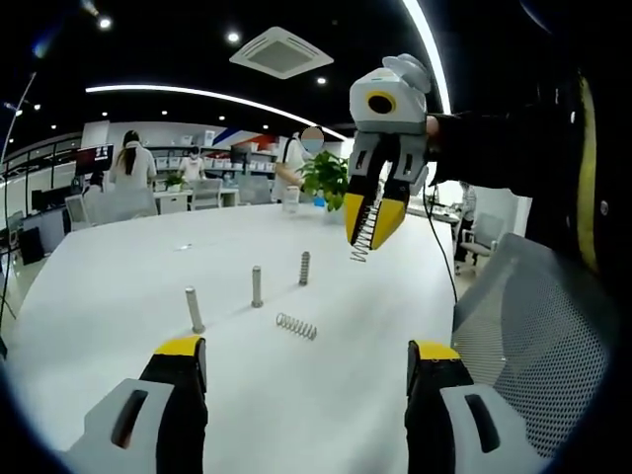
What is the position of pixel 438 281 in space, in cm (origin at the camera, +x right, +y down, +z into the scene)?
(29.0, 8.1, 40.0)

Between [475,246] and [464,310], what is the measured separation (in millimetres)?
3166

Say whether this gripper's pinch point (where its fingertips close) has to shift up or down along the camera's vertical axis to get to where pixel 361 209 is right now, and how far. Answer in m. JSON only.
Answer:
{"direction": "up", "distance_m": 0.092}

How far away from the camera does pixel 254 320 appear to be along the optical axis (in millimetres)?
249

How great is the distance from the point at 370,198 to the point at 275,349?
18.6 cm

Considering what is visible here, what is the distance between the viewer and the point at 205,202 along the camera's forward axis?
2.706 meters

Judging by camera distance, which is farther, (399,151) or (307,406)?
(399,151)

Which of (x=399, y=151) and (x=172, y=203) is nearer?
(x=399, y=151)

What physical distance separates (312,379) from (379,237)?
14.6 centimetres

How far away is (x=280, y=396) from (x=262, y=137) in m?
6.344

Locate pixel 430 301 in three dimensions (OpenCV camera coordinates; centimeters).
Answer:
(21.3, 9.9, 31.8)

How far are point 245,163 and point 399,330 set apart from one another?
4263 millimetres

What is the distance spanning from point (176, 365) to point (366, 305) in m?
0.286

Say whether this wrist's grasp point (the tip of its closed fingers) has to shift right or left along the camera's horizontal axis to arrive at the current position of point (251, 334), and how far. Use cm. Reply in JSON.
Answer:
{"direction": "left", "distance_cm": 7.3}

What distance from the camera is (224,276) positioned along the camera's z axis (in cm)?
35.4

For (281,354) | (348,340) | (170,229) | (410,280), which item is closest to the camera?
(281,354)

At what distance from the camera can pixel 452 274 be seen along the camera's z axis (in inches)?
17.60

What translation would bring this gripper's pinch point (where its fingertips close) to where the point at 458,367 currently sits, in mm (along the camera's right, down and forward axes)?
(69, 1, -47)

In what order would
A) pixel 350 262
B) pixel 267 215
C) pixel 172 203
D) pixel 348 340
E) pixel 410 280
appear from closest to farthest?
pixel 348 340 < pixel 410 280 < pixel 350 262 < pixel 267 215 < pixel 172 203

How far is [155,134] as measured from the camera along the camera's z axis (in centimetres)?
344.4

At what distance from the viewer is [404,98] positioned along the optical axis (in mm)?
137

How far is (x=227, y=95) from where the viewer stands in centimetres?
283.9

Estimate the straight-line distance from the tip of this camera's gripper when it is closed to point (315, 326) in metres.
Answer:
0.143

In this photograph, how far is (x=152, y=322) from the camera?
200 mm

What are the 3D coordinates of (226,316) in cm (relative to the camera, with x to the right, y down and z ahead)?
(-11.0, 9.3, 24.8)

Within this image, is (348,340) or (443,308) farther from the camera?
(443,308)

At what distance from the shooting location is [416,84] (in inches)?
5.24
